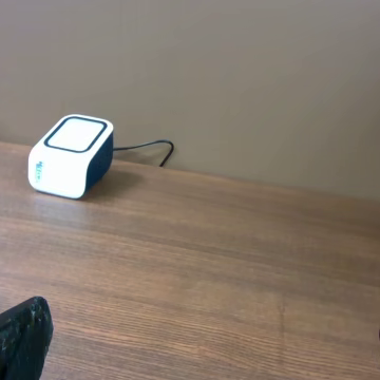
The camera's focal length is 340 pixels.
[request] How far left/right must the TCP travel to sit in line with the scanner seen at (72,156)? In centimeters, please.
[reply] 20 cm to the left
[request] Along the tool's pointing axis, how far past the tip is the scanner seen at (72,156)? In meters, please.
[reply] 0.38 m
